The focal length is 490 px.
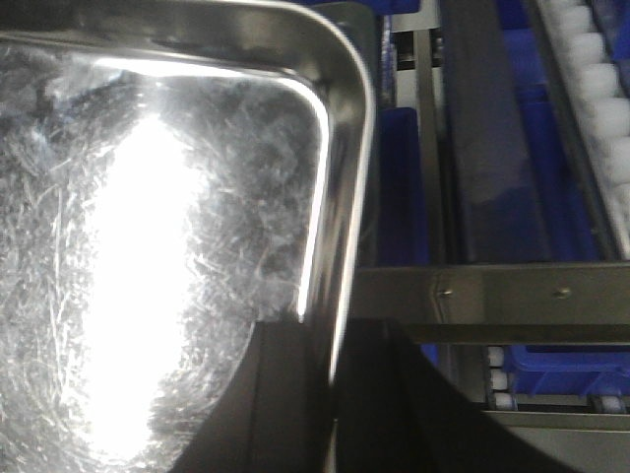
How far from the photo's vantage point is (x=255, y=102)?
0.526 ft

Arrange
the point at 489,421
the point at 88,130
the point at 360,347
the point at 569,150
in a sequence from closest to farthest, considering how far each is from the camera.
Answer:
the point at 489,421 < the point at 360,347 < the point at 88,130 < the point at 569,150

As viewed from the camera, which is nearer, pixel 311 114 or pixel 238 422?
pixel 238 422

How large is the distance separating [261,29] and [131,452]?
12.9 centimetres

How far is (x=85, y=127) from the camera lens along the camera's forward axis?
0.533ft

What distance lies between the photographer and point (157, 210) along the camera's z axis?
0.153 metres

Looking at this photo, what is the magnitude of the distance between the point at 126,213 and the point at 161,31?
59 millimetres

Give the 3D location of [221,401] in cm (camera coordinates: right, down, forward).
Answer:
(-1.6, 3.1, 8.5)

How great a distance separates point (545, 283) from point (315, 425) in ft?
0.654

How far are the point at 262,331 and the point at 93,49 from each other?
0.395ft

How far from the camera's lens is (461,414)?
0.076 m

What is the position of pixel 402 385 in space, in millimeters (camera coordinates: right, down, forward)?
(16, 29, 87)

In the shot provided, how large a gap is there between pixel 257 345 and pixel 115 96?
0.107 metres

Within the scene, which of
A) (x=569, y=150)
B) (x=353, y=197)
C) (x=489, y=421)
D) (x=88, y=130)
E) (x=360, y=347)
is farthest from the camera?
(x=569, y=150)

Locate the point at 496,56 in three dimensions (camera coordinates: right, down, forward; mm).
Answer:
(126, -113, 339)

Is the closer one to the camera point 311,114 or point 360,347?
point 360,347

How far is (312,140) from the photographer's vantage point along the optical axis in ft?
0.509

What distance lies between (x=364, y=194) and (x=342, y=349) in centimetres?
4.4

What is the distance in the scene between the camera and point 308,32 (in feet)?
0.460

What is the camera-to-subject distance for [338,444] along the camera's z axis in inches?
3.21

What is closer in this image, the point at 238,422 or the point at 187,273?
the point at 238,422

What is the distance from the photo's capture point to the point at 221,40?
0.154 meters

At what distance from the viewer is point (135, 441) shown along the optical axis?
0.142 metres
